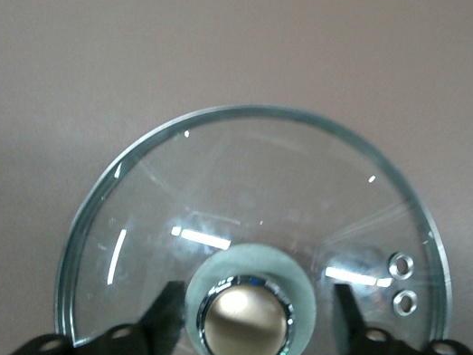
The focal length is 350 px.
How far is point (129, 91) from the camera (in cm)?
23.0
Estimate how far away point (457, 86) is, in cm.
23.2
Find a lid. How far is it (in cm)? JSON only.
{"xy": [236, 198], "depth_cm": 22.4}
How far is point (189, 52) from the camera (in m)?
0.232
